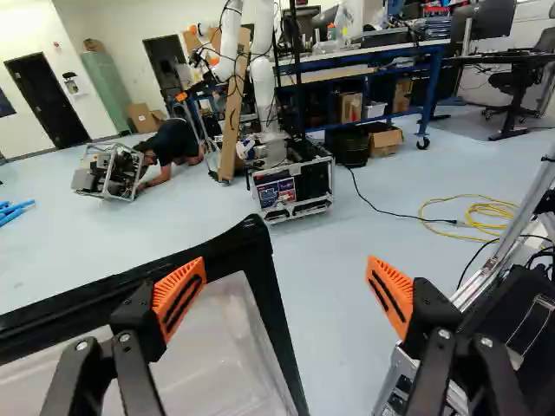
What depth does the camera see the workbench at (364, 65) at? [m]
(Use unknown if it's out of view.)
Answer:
Estimated at 1.93 m.
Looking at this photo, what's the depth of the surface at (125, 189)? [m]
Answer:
Maybe 2.12 m.
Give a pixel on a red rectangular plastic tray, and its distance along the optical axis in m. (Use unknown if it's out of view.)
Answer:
unknown
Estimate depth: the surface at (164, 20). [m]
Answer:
4.85 m, roughly.
